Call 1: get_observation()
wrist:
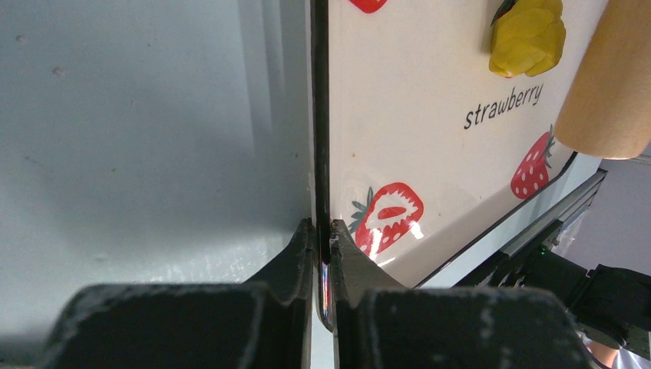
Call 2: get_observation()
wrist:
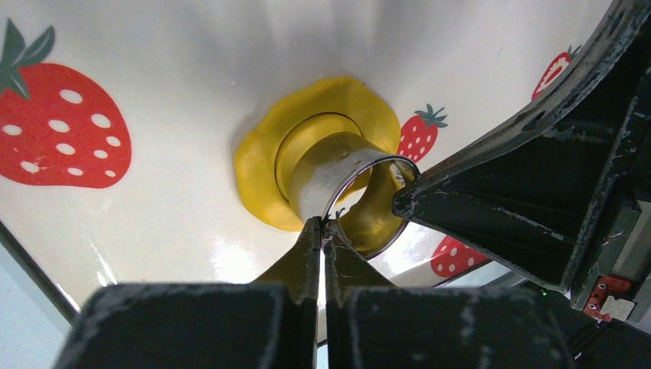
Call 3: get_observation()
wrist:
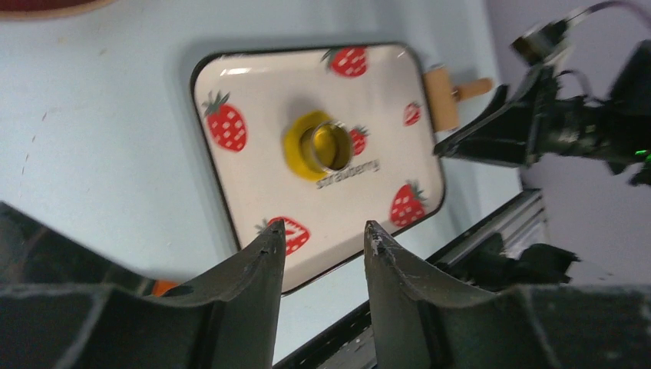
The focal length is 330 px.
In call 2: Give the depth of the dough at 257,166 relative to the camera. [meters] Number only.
0.163
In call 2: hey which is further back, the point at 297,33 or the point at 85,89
point at 297,33
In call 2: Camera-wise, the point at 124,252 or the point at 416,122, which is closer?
point at 124,252
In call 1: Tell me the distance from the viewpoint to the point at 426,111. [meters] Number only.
0.170
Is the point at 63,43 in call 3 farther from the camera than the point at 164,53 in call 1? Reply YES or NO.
YES
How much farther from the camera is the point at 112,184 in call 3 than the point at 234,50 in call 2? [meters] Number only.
0.150
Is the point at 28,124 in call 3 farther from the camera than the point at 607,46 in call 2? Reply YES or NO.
YES
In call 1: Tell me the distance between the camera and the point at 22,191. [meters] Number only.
0.082
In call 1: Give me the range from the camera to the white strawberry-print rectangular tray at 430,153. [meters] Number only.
0.189
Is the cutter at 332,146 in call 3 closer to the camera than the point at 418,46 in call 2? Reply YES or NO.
NO
